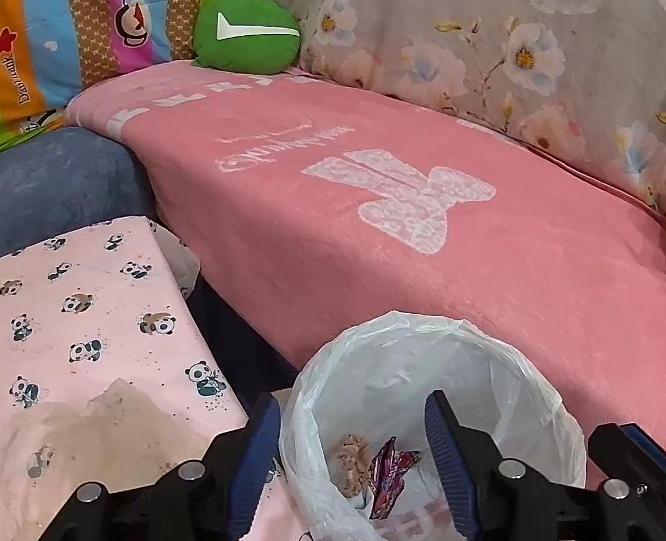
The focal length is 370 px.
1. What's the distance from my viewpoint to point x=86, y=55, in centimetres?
68.5 cm.
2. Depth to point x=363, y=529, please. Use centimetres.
18.3 cm.
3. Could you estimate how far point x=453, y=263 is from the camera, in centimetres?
37.6 cm.
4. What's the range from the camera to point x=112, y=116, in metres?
0.654 m.
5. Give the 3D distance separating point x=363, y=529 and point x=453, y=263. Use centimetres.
27.8 cm.
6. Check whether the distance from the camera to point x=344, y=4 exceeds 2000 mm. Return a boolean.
False
